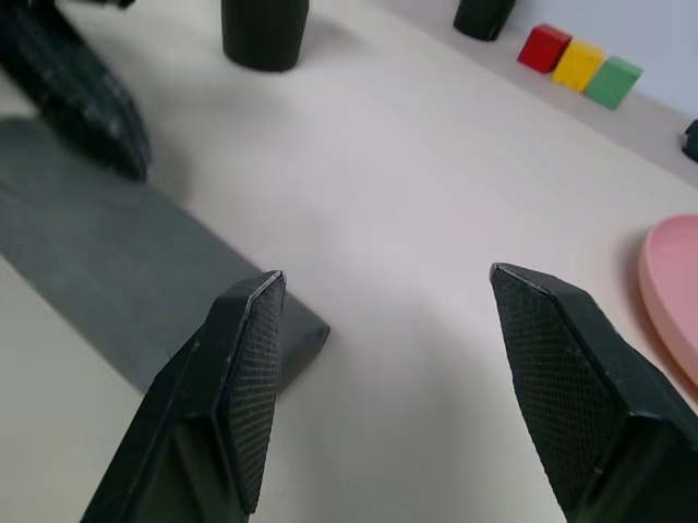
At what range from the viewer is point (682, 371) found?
20.9 cm

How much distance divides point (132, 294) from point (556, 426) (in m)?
0.124

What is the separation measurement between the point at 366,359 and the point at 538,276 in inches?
3.84

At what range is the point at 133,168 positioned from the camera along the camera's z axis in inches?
6.60

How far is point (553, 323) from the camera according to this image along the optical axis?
72 millimetres

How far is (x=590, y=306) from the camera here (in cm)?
7.2

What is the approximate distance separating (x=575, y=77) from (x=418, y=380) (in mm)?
462

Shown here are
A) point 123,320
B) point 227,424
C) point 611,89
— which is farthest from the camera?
point 611,89

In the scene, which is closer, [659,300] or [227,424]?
[227,424]

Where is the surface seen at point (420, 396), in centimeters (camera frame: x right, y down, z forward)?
(2.8, 5.0, 15.9)

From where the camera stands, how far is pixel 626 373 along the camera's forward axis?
6.0cm

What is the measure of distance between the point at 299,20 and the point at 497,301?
279mm

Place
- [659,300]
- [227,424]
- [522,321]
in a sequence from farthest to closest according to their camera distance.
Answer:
[659,300] > [522,321] > [227,424]

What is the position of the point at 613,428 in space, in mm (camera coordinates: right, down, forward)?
(37, 23, 58)

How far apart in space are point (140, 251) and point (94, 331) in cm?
3.0

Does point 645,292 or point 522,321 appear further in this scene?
point 645,292

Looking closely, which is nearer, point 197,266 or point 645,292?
point 197,266

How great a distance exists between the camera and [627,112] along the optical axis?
481mm

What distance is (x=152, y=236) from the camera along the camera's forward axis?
15.4cm

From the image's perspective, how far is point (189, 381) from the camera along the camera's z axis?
0.205 ft

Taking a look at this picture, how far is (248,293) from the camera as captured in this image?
0.080 m

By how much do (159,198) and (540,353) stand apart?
14.7cm

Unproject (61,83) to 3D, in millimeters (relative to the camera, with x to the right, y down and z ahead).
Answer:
(-100, -63, 151)
